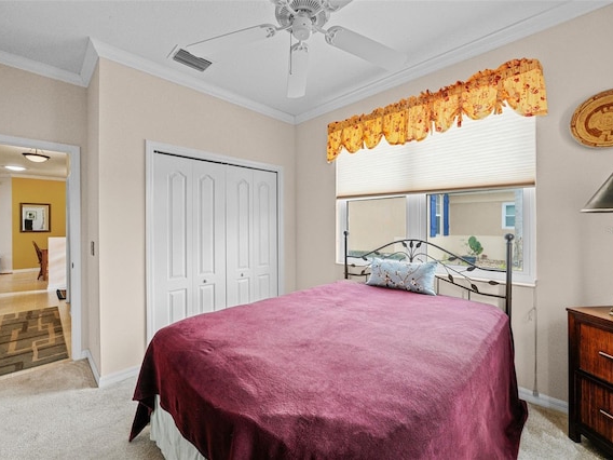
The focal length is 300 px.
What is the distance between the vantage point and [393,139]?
2.98 m

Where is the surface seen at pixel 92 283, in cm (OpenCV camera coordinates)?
(-195, 48, 268)

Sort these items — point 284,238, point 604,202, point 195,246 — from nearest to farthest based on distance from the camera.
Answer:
1. point 604,202
2. point 195,246
3. point 284,238

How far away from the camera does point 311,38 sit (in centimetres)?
244

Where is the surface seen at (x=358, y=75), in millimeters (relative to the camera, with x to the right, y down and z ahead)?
(520, -1553, 3031)

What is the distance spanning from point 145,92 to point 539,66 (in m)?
3.21

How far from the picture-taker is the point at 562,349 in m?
2.14

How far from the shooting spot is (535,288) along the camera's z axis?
7.40ft

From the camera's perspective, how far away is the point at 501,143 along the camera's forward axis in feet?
8.00

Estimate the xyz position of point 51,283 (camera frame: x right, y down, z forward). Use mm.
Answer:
(-5116, 1070, 5886)

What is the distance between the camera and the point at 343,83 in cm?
322

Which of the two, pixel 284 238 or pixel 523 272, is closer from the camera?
pixel 523 272

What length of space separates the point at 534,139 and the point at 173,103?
3.14m

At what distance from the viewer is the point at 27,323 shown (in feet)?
12.9

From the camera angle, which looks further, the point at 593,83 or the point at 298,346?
the point at 593,83

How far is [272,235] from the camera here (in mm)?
3923

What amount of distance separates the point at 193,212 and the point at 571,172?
3.17m

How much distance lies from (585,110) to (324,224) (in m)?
2.50

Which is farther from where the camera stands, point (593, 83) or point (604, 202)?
point (593, 83)

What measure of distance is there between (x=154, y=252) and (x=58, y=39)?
187cm

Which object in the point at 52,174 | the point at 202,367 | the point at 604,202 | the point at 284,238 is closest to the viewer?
the point at 202,367

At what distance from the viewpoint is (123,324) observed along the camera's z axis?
2618mm

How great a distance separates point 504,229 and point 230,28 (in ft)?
8.88
